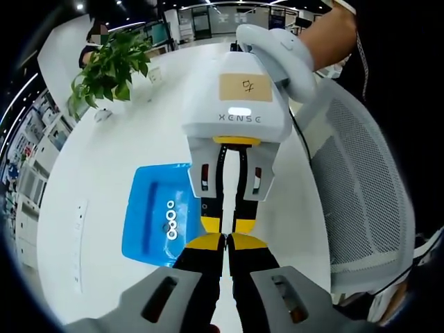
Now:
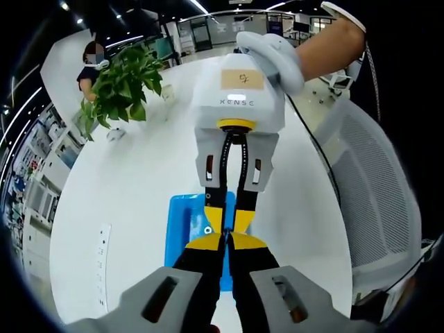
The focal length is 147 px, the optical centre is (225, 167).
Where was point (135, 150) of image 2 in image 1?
[118, 128]
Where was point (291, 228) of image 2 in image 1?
[259, 210]
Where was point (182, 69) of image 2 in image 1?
[175, 54]
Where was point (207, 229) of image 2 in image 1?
[171, 203]
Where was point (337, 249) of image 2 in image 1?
[313, 240]
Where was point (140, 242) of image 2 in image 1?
[110, 215]
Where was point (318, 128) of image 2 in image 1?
[299, 111]
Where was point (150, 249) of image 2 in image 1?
[118, 222]
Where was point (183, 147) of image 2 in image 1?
[161, 125]
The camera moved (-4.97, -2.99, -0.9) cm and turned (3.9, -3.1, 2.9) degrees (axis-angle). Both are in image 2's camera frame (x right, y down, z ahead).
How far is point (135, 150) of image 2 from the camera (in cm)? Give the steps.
In image 1: (118, 128)
Lens distortion: too large to triangulate
Depth by eye ≈ 45.5 cm
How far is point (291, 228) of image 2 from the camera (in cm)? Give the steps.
In image 1: (259, 210)
Lens distortion: too large to triangulate
Depth by eye ≈ 24.3 cm
